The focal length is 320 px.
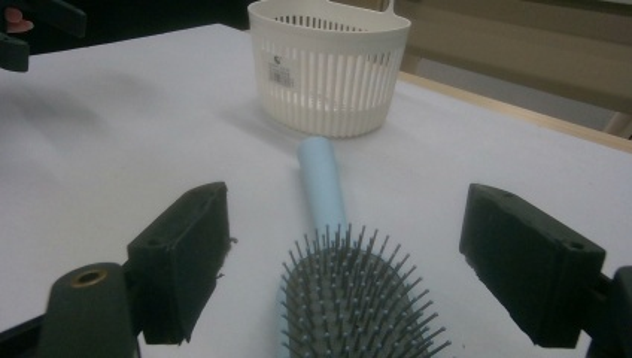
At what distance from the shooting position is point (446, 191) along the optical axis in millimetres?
266

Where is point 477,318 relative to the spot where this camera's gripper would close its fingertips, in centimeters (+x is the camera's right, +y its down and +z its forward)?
(8.1, 6.8, 6.6)

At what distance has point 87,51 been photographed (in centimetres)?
48.4

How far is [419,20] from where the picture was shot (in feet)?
5.356

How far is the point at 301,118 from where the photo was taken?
1.023ft

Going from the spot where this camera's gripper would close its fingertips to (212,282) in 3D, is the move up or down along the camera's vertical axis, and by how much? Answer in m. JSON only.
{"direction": "down", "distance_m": 0.018}

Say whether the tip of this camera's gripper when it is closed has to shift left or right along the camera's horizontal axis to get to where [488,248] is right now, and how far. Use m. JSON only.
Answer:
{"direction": "right", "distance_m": 0.038}

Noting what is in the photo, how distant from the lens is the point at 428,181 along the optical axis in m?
0.276

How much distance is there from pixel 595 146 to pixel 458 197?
0.680 ft

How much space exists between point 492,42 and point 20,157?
1.718 meters

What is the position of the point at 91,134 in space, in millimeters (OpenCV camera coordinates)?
(-212, -43, 305)

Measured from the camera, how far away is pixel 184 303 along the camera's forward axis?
0.067 meters

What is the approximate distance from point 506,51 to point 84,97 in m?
1.644

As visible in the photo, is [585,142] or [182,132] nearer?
[182,132]

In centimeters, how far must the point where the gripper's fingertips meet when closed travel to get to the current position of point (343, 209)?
11.2

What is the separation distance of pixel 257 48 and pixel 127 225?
0.192 metres

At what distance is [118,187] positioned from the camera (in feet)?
0.815

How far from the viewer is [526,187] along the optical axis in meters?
0.277

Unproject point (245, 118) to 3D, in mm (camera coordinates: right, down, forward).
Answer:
(-75, -66, 347)

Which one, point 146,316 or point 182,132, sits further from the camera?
point 182,132

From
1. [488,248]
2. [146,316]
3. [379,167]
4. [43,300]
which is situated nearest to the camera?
[146,316]

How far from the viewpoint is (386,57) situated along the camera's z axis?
0.277 m

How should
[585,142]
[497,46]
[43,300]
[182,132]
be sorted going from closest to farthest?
[43,300]
[182,132]
[585,142]
[497,46]

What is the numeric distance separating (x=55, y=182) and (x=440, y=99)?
0.413 m

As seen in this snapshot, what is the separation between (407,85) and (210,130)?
274 mm

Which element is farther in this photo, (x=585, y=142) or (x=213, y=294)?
(x=585, y=142)

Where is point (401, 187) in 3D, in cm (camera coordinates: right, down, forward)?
(7.2, 0.6, 26.7)
